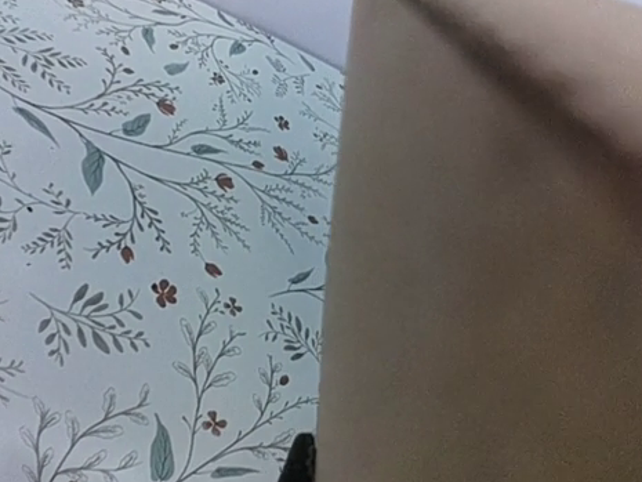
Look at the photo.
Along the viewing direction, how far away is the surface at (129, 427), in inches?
roughly 8.3in
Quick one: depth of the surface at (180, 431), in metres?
roughly 0.227m
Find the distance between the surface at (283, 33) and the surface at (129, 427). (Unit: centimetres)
roughly 43.3cm
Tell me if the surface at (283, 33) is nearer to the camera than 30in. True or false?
true
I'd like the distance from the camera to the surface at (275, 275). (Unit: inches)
roughly 12.8in
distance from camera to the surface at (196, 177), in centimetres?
roughly 32.0cm
